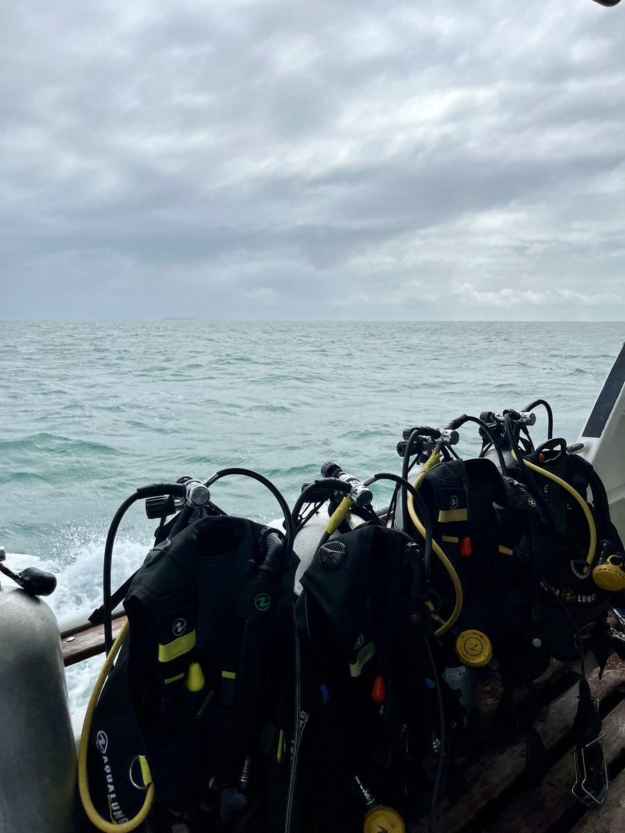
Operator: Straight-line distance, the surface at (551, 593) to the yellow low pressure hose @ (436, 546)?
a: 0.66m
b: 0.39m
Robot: b
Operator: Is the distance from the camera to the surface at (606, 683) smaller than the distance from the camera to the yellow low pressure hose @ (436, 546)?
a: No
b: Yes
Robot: a
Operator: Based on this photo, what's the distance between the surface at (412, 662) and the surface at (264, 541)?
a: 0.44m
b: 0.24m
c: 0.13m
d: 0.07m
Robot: a
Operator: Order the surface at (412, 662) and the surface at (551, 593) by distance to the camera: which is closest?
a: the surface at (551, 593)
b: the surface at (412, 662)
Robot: b
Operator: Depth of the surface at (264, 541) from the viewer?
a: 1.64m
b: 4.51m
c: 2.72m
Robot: a
